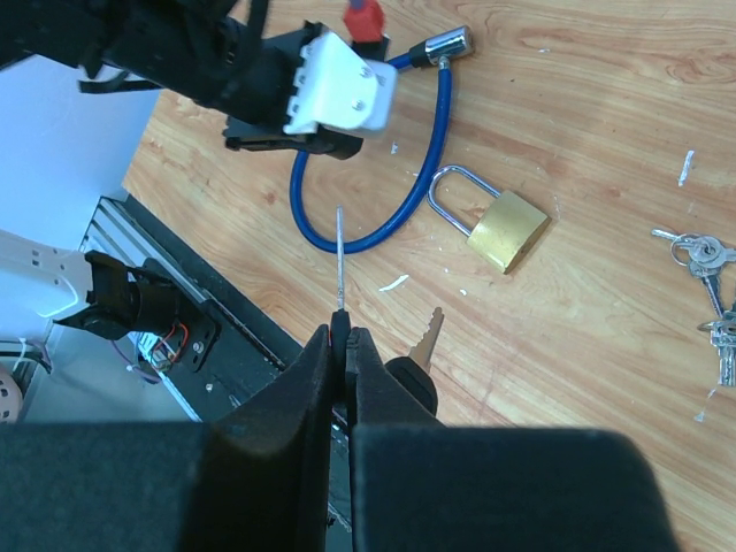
* **the spot at pixel (685, 238) distance to camera:** 33.8 centimetres
* **more distant of the spot at pixel (133, 119) / the spot at pixel (485, 82):** the spot at pixel (133, 119)
* **nearest pick (the spot at pixel (526, 418), the spot at pixel (114, 396)):** the spot at pixel (526, 418)
* **straight-line distance the spot at pixel (546, 74) to the spot at pixel (526, 418):** 28.5 centimetres
* **depth to the spot at pixel (522, 366):** 39.1 centimetres
* **the spot at pixel (546, 74) distance to camera:** 41.7 centimetres
* **true distance the spot at pixel (685, 238) to the spot at pixel (522, 366):** 14.7 centimetres
